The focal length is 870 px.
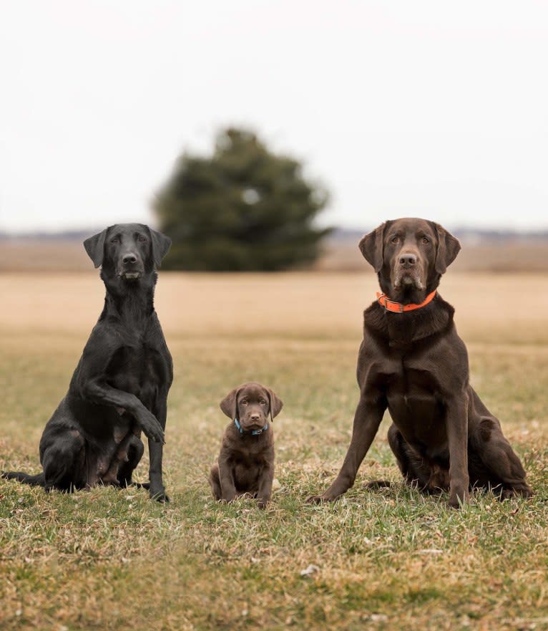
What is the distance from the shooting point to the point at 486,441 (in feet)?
19.2

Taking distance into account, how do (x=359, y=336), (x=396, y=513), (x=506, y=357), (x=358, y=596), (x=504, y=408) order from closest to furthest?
(x=358, y=596)
(x=396, y=513)
(x=504, y=408)
(x=506, y=357)
(x=359, y=336)

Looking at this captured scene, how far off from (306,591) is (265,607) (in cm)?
25

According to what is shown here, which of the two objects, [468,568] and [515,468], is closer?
[468,568]

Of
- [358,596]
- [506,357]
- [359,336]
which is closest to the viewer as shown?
[358,596]

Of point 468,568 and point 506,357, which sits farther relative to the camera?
point 506,357

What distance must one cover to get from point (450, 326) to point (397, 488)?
1.32 meters

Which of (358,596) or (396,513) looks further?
(396,513)

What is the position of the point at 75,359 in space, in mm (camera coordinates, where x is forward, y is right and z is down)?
(17047, -3907, 873)

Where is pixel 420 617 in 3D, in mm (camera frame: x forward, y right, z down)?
(4090, 691, 1422)

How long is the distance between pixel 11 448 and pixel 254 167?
41.5 meters

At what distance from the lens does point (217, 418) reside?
10914mm

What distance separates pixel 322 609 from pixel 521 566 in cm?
124

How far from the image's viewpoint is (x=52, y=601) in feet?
14.2

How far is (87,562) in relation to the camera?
4.79 metres

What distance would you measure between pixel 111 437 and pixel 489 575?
118 inches

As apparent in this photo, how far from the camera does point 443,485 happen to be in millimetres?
5984

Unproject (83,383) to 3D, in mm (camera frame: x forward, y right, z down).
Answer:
(6129, -1349, 481)

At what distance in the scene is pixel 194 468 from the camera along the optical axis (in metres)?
7.71

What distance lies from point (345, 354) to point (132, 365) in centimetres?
1155

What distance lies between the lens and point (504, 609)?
420 centimetres

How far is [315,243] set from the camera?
50.6m

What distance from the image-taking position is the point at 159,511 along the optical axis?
18.9 ft
